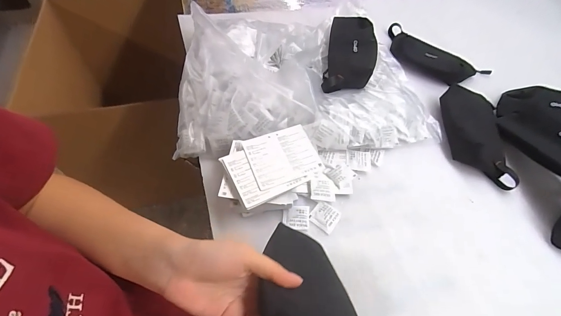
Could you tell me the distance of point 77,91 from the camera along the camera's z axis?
4.421 feet

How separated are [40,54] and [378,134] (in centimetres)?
142.8

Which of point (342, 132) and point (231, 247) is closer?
point (231, 247)

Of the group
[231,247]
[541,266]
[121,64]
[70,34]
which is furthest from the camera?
[121,64]

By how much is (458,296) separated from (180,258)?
371 millimetres

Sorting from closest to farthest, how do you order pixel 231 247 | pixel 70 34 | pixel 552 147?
pixel 231 247
pixel 552 147
pixel 70 34

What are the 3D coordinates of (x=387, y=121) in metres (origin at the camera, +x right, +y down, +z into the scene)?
(0.189, -0.064, 0.510)

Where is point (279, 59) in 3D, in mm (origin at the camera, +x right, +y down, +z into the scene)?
(-3, -202, 594)

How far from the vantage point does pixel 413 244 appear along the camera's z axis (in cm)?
42.5

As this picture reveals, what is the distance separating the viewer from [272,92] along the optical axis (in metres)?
0.480

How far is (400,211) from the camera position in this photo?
455mm

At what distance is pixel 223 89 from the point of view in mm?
483

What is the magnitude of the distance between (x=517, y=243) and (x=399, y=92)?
0.311 metres

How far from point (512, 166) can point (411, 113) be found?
7.22 inches

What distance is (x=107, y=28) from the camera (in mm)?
1179

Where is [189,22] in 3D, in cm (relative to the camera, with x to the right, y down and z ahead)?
(-22.6, -33.9, 71.9)

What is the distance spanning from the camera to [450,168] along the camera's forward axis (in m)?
0.502

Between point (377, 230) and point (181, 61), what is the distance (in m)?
1.168

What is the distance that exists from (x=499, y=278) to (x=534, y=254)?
0.074 meters

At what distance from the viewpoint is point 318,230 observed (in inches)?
16.63

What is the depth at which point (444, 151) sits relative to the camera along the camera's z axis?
0.518m

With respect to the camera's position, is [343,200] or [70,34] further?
[70,34]
